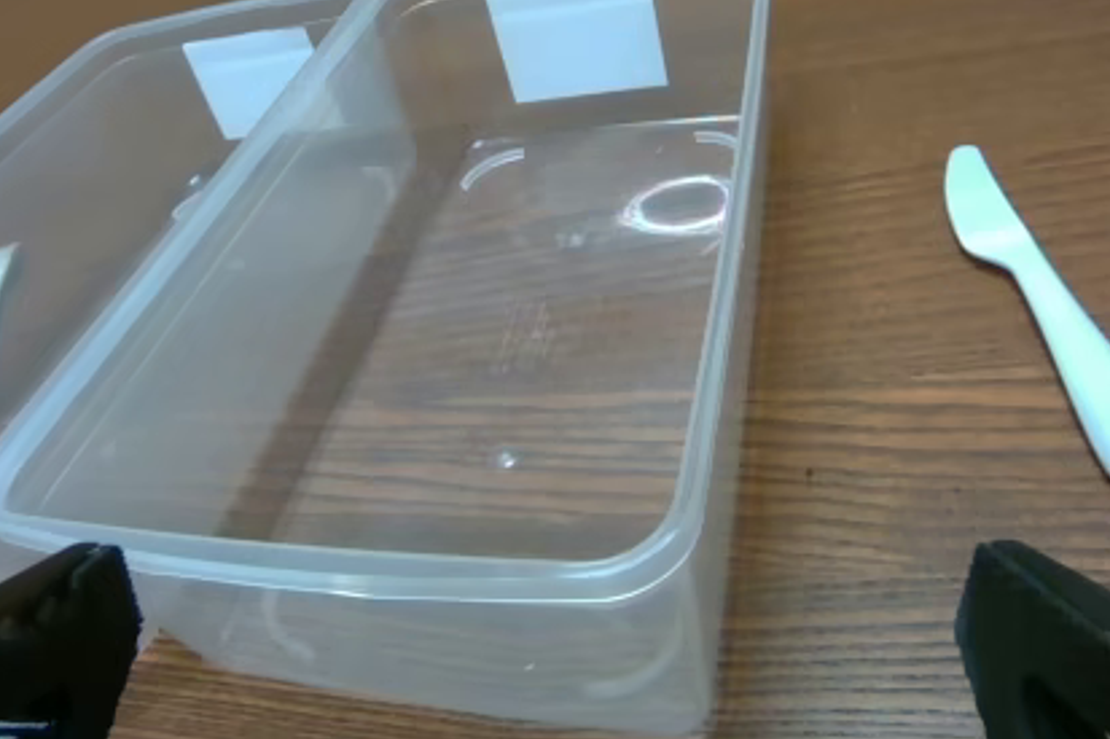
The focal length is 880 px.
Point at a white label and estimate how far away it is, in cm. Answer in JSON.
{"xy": [573, 41], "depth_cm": 42.9}
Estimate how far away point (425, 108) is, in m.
0.47
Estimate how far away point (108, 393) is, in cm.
25.5
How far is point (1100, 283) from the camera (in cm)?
29.7
